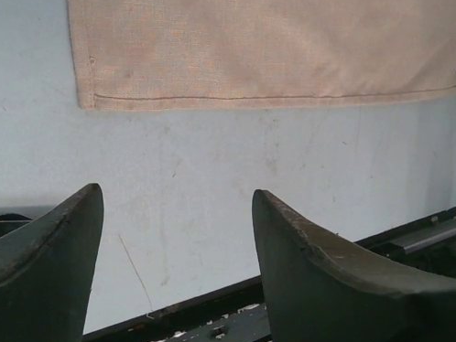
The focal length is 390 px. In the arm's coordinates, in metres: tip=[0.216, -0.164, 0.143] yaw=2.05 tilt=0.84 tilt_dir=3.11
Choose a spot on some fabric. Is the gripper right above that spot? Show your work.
Fabric: at (230, 18)
Going straight down, the gripper lands at: (81, 146)
Gap right in the picture ≈ 0.119 m
Gap up in the picture ≈ 0.091 m
Picture right, in the arm's axes = (cos(yaw), sin(yaw)) = (cos(2.05), sin(2.05)) = (-0.461, 0.887)
Picture up, in the arm's axes = (-sin(yaw), cos(yaw)) = (-0.887, -0.461)
Move = gap right × picture right + gap up × picture up = 0.119 × (-0.461, 0.887) + 0.091 × (-0.887, -0.461) = (-0.136, 0.064) m
New position = tip + move = (0.216, -0.164) + (-0.136, 0.064) = (0.080, -0.100) m
Length of the move = √((-0.136)² + 0.064²) = 0.150 m
Lined up (within 0.02 m)? 0.150 ≥ 0.02, so no
